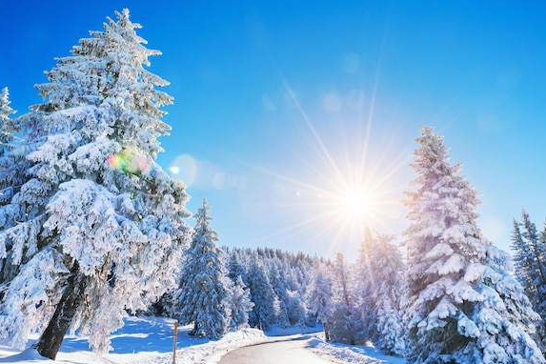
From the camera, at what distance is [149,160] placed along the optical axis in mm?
11588

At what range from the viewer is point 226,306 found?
1338 inches

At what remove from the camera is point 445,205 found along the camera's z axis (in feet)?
49.6

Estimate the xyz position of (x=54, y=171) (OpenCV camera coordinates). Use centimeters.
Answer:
(-688, -34, 961)

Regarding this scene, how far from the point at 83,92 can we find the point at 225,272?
2812cm

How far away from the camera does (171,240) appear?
10597 mm

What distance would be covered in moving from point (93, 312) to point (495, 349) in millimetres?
14543

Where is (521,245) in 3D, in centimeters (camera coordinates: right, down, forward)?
(2221, 568, 2868)

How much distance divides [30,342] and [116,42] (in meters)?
20.7

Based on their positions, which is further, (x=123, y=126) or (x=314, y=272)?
(x=314, y=272)

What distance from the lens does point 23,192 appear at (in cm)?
957

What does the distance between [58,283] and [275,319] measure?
224 ft

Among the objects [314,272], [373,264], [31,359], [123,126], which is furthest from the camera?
[314,272]

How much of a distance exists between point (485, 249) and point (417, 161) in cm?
519

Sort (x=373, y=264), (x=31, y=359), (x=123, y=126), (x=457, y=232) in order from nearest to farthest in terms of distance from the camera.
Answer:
(x=31, y=359), (x=123, y=126), (x=457, y=232), (x=373, y=264)

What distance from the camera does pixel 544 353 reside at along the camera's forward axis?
82.6ft

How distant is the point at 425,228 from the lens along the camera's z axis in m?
15.6

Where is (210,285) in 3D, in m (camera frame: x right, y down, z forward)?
(-6.80, 11.14, 33.37)

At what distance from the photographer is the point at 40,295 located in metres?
8.10

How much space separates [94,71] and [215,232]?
25791mm

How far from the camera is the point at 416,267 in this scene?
15.4 meters

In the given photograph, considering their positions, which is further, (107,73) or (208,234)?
(208,234)

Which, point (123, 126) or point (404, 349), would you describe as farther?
point (404, 349)
